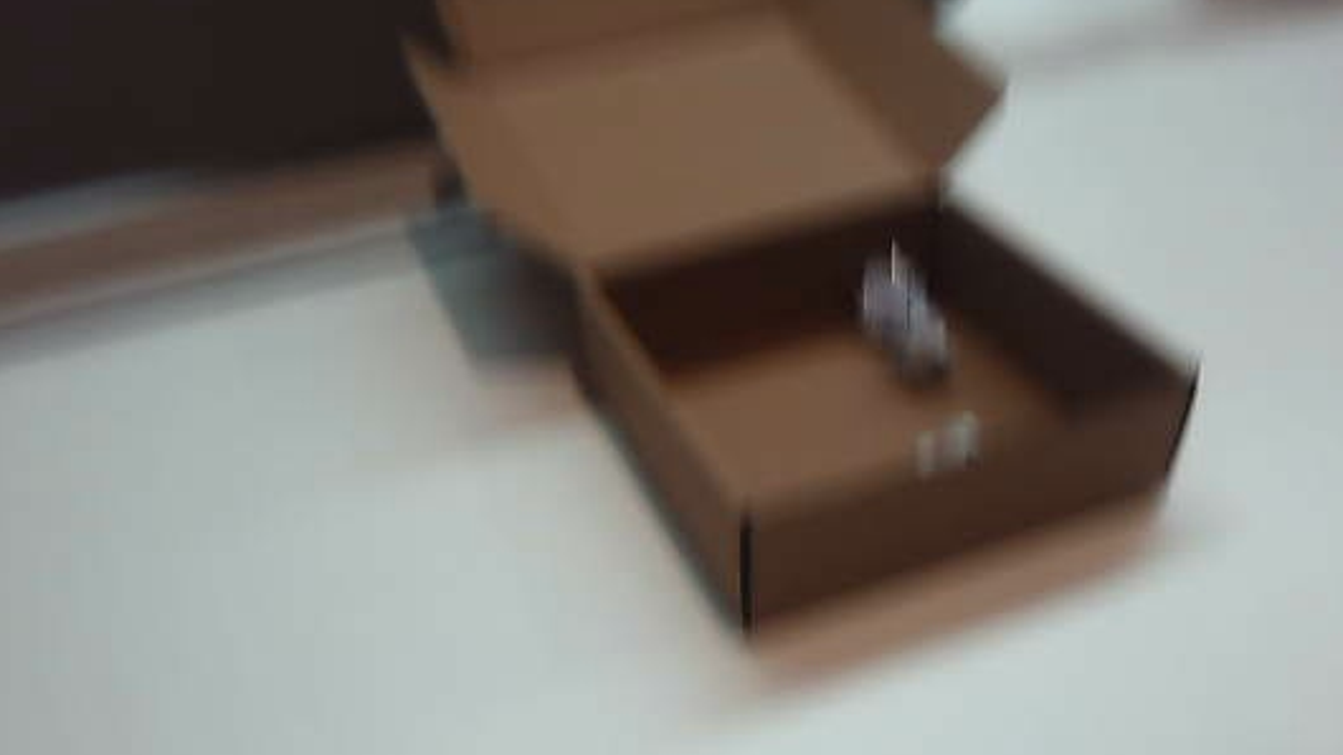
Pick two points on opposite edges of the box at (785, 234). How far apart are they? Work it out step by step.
True size ~ 25.6 cm
Edges: (583, 360), (990, 108)
Size in the image = sqrt((990 - 583)**2 + (360 - 108)**2) = 479 px
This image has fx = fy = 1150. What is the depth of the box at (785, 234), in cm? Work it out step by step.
Depth = focal length * true size / size in the image = 1150 * 25.6 / 479 = 61.5 cm
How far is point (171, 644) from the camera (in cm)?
46.2
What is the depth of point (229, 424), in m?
0.574
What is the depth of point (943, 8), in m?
0.897
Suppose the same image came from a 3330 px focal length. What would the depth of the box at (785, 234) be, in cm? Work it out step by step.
Depth = focal length * true size / size in the image = 3330 * 25.6 / 479 = 178.0 cm
